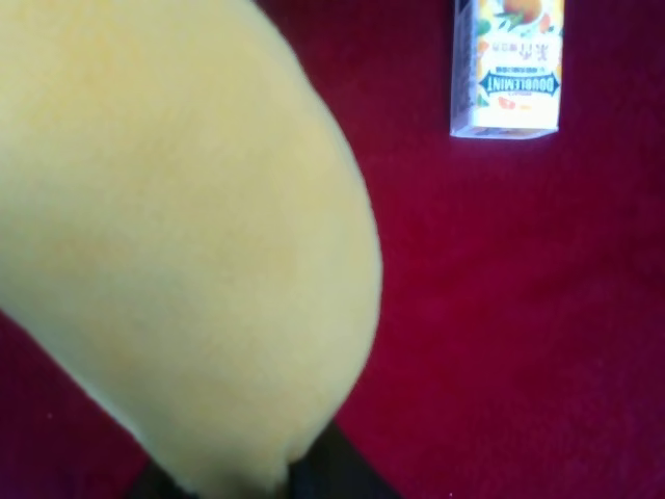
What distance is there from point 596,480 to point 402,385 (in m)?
0.108

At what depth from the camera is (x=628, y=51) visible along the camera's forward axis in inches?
11.90

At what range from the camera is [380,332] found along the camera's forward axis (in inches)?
12.25

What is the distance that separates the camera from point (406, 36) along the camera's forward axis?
300 mm

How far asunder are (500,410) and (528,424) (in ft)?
0.051

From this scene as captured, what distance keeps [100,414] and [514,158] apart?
23.5 cm

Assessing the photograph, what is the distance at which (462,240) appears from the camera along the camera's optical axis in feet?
1.011

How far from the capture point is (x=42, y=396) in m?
0.311

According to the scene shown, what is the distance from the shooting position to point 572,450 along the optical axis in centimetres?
31.8

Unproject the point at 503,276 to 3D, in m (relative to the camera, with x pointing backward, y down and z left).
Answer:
(-0.310, 0.007, -0.080)

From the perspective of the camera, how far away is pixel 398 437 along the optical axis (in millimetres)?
316

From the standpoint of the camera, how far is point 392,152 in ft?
0.995

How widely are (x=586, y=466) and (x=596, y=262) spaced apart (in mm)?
101

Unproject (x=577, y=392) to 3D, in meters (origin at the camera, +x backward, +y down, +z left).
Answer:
(-0.316, 0.064, -0.117)

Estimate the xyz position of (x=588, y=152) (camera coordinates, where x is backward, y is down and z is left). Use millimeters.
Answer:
(-306, -52, -119)

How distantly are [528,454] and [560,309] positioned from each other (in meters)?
0.074

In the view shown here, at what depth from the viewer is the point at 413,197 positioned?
305mm

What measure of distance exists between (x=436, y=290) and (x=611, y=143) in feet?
0.353
